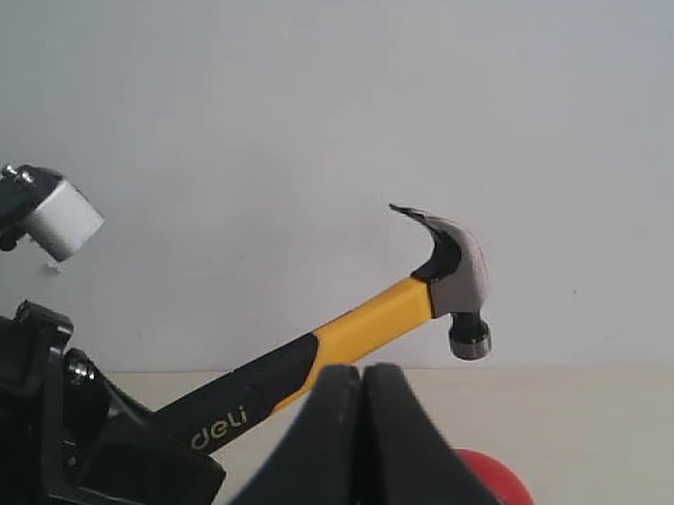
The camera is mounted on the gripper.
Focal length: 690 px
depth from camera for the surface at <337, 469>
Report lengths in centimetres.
8.4 centimetres
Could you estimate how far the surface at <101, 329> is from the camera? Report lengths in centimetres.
75.5 centimetres
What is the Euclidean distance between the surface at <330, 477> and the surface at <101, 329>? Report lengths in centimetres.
72.1 centimetres
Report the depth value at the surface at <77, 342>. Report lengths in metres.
0.766 metres
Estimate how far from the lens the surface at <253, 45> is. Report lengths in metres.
0.622 metres
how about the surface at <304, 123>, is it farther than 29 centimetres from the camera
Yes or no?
yes
